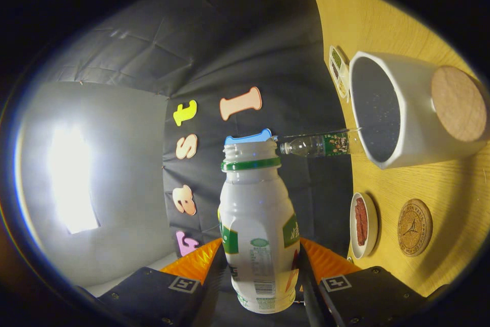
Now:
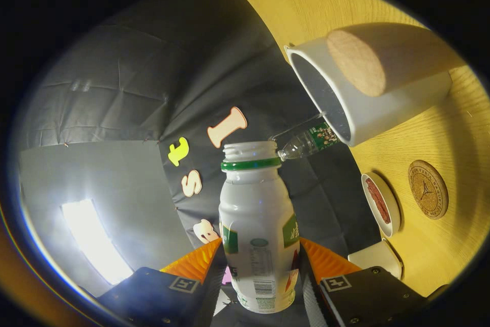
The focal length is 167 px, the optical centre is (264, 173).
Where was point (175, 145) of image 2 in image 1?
[184, 106]
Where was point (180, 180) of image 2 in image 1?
[177, 140]
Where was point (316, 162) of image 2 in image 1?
[315, 165]
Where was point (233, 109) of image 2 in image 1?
[253, 89]
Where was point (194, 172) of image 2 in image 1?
[192, 137]
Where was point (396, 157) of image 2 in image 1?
[397, 188]
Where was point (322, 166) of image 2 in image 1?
[319, 169]
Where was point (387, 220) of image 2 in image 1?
[361, 243]
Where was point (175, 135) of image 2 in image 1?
[188, 96]
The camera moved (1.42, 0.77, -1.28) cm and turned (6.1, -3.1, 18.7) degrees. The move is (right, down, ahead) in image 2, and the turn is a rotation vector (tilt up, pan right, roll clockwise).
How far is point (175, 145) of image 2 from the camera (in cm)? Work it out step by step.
Same point in image 1: (184, 106)
Lens distortion: too large to triangulate
Depth ≈ 119.9 cm
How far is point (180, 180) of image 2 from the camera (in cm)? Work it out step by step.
Same point in image 1: (177, 140)
Lens distortion: too large to triangulate
Depth ≈ 120.9 cm
